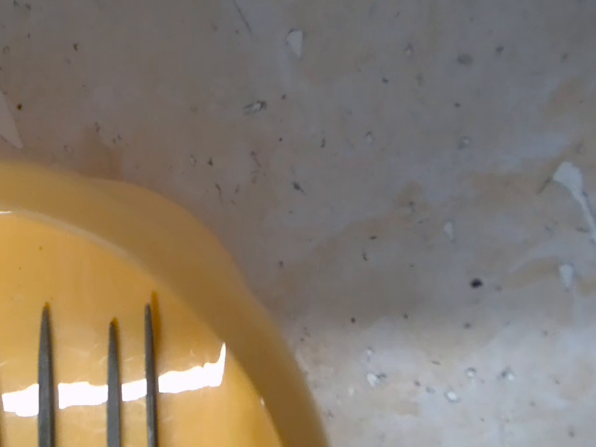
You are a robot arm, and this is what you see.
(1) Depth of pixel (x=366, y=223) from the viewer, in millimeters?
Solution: 128 millimeters.
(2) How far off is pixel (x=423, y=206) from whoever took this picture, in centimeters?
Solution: 13.0 centimeters.
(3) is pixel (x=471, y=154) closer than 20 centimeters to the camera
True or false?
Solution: True.
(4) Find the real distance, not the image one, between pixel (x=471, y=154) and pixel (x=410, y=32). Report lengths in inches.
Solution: 1.2 inches.
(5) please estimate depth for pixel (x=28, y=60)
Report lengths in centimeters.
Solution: 10.8 centimeters.
